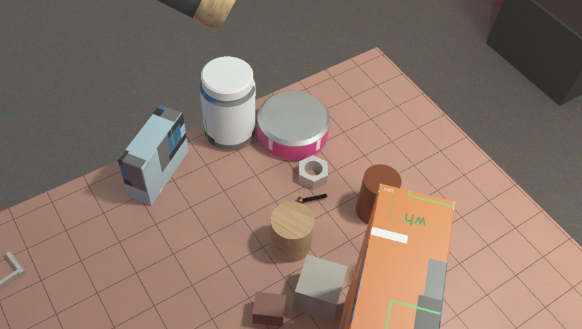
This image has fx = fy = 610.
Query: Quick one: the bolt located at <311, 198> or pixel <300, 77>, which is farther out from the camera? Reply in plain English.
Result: Looks like pixel <300, 77>.
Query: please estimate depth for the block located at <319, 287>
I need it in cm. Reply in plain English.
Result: Roughly 57.2 centimetres from the viewpoint.
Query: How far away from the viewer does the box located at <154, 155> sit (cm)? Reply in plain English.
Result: It's roughly 62.3 centimetres from the lens.
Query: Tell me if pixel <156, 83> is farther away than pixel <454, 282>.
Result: yep
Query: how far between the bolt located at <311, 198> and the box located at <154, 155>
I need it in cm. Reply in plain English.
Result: Estimated: 17.7 centimetres.
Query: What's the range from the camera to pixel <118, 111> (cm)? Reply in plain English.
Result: About 154.6 centimetres from the camera.
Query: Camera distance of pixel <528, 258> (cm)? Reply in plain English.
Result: Roughly 64.8 centimetres.
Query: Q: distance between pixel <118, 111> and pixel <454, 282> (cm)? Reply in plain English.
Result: Around 113.1 centimetres, point to point.
